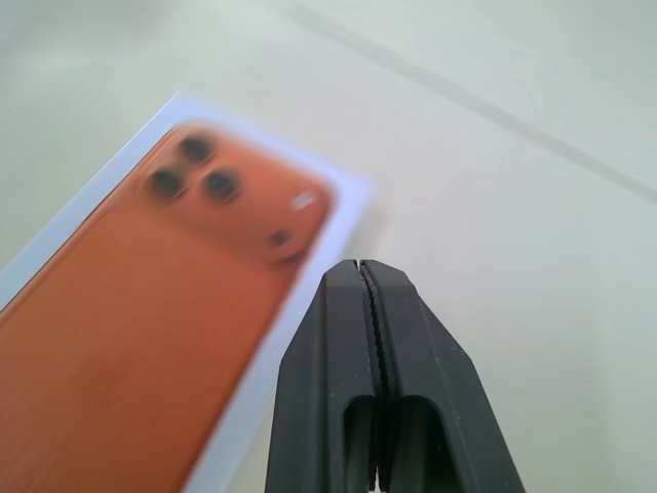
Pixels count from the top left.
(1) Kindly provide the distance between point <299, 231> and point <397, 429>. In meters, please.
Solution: 0.099
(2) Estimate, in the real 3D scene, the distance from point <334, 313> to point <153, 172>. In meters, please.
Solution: 0.111
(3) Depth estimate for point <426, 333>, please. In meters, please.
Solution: 0.068
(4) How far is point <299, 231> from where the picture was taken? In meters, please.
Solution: 0.151
